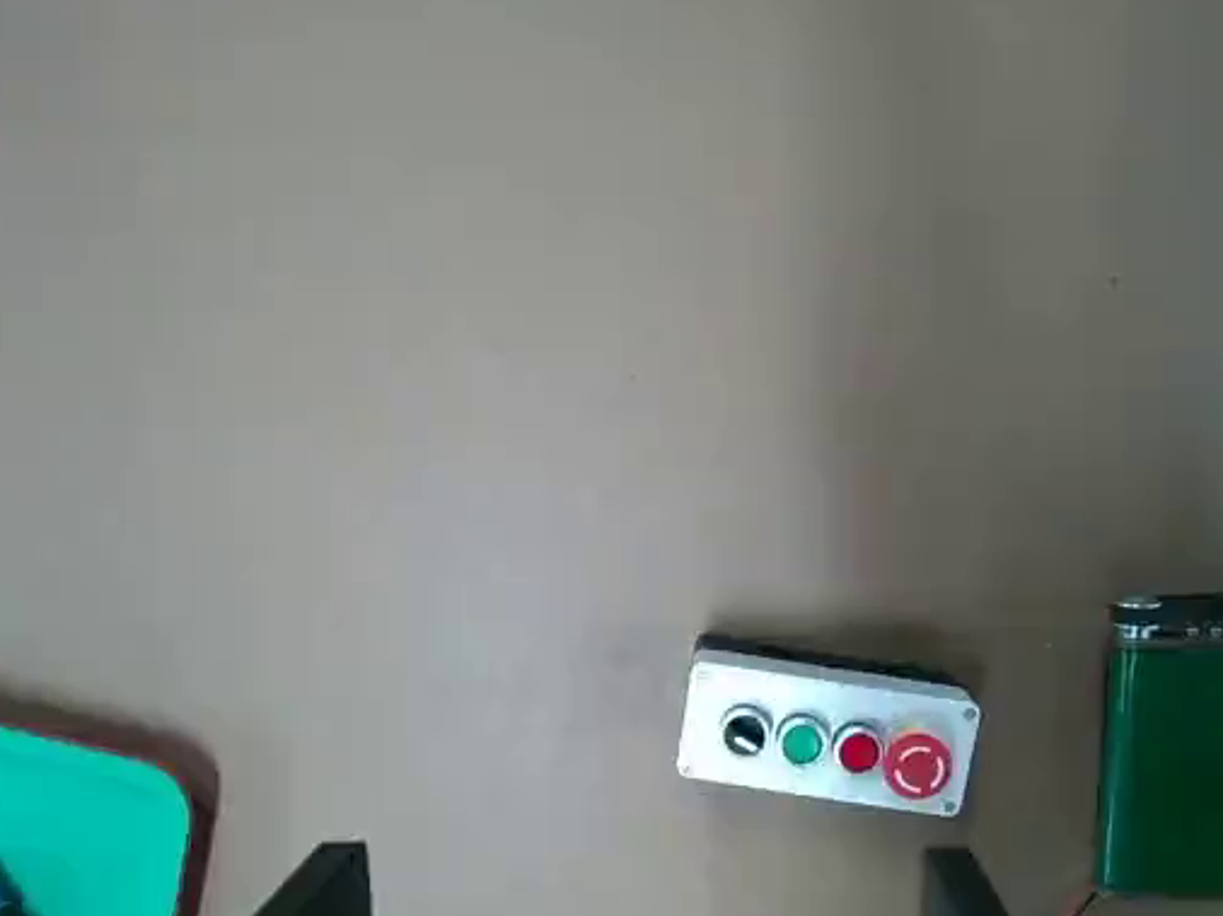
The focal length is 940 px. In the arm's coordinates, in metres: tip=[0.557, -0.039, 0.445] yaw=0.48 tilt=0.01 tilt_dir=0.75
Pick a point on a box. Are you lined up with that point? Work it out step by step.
Box: at (827, 743)
Where the gripper would land: (695, 549)
Offset right in the picture ≈ 0.077 m
Offset up in the picture ≈ -0.104 m
Picture right, in the arm's axes = (cos(yaw), sin(yaw)) = (cos(0.48), sin(0.48)) = (0.887, 0.462)
Picture up, in the arm's axes = (-sin(yaw), cos(yaw)) = (-0.462, 0.887)
Move = offset right × picture right + offset up × picture up = 0.077 × (0.887, 0.462) + (-0.104) × (-0.462, 0.887) = (0.116, -0.057) m
Target = tip + move = (0.557, -0.039) + (0.116, -0.057) = (0.673, -0.096) m
Length of the move = √(0.116² + (-0.057)²) = 0.129 m
Lined up (within 0.02 m)? 0.129 ≥ 0.02, so no
